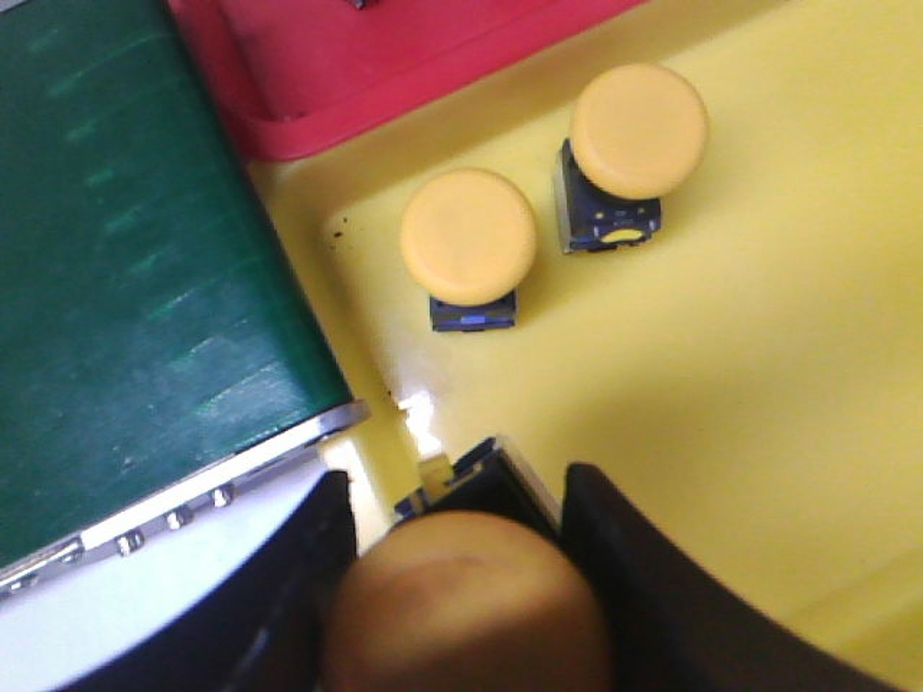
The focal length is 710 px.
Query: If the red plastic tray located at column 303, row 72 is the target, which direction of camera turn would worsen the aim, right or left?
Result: right
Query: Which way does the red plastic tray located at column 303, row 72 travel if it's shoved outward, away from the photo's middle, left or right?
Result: left
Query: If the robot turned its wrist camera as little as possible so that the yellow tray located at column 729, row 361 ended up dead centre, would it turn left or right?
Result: right
